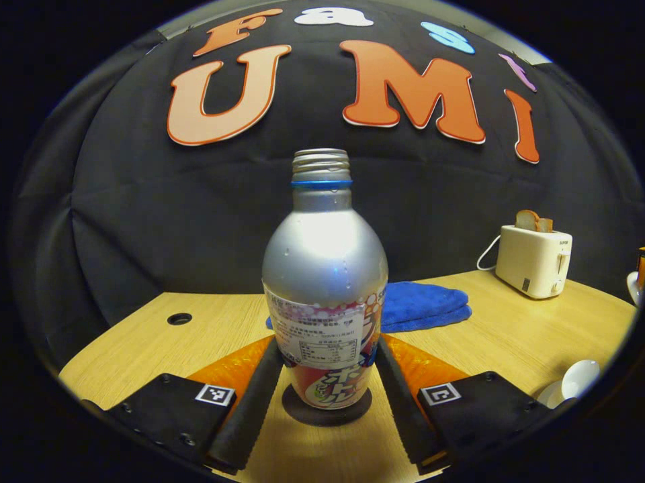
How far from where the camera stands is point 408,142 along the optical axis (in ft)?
1.251

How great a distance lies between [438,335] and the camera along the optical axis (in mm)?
259

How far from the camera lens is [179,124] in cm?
31.7

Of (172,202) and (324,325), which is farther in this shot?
(172,202)

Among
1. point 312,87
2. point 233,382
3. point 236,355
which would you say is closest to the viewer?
point 233,382

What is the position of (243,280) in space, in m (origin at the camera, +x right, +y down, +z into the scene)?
(-0.178, 0.098, 0.455)

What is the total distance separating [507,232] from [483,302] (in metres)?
0.234

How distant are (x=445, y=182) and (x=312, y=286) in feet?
1.504

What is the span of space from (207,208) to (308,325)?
15.41 inches

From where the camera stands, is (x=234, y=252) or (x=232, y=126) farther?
(x=234, y=252)

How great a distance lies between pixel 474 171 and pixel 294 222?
49.8 centimetres

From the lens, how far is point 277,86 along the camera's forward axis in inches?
12.57

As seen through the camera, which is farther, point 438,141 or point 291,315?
point 438,141

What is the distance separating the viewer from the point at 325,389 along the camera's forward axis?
0.108 m

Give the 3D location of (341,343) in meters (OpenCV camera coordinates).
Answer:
(0.009, 0.056, 0.093)

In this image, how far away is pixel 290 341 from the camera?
0.101m

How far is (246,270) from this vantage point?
1.469ft

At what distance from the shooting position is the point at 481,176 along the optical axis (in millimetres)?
386

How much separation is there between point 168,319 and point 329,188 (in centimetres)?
43.6

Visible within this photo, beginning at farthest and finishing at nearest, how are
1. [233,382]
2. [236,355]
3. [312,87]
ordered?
[312,87] → [236,355] → [233,382]

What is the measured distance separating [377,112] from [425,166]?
16.7 centimetres

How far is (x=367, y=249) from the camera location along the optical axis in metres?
0.092

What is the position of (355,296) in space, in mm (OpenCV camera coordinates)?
(14, 26, 86)
